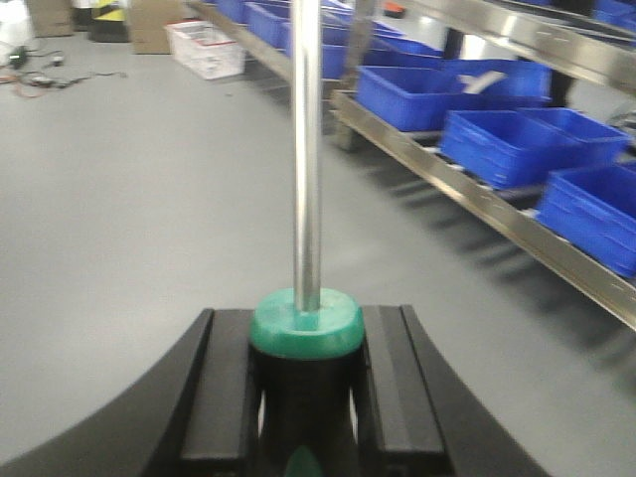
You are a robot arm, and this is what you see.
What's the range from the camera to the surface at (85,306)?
1.54m
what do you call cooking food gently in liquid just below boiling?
simmering
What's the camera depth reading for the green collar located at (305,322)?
0.10m
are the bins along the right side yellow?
no, they're blue
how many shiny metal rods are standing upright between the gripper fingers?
just one
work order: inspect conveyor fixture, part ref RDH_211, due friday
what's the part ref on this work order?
The part ref is RDH_211.
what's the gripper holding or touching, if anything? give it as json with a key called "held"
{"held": "a shiny metal rod with a green collar and a black lower part"}
